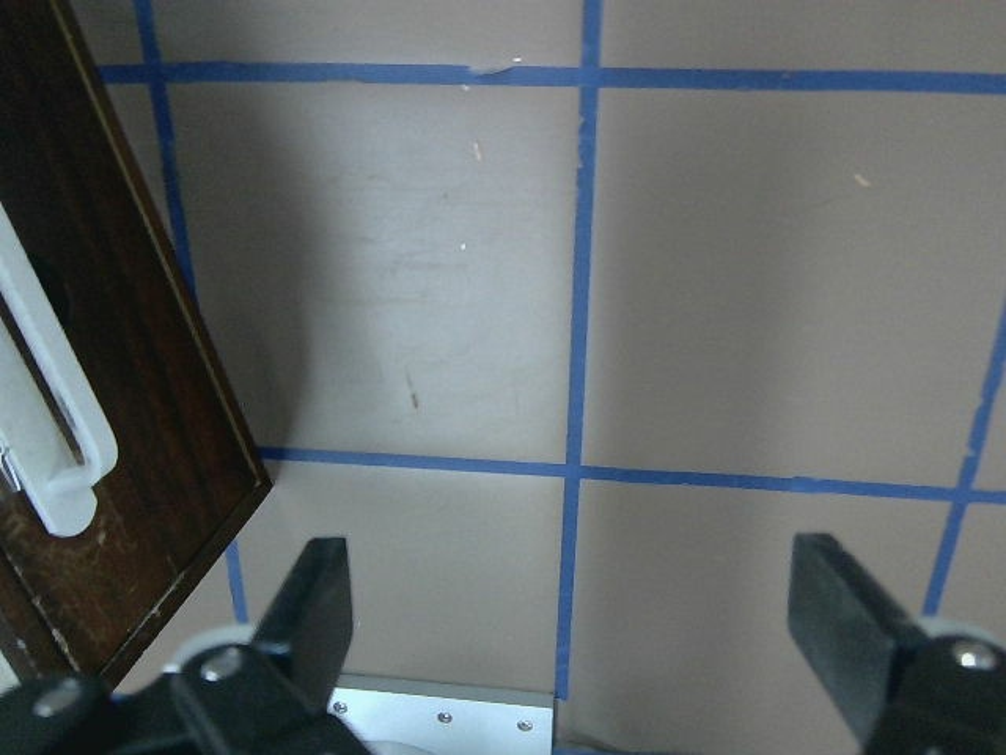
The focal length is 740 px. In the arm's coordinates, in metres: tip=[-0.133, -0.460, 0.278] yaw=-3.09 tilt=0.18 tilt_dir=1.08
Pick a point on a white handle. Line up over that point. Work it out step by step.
White handle: at (40, 463)
Going straight down, the gripper lands at: (590, 269)
Error right in the picture ≈ -0.227 m
Error up in the picture ≈ -0.045 m
Picture right, in the arm's axes = (cos(yaw), sin(yaw)) = (cos(-3.09), sin(-3.09)) = (-0.999, -0.052)
Picture up, in the arm's axes = (-sin(yaw), cos(yaw)) = (0.052, -0.999)
Move = error right × picture right + error up × picture up = -0.227 × (-0.999, -0.052) + (-0.045) × (0.052, -0.999) = (0.224, 0.057) m
New position = tip + move = (-0.133, -0.460) + (0.224, 0.057) = (0.091, -0.403) m
Distance to move = √(0.224² + 0.057²) = 0.231 m
Lined up already (within 0.02 m)? 0.231 ≥ 0.02, so no
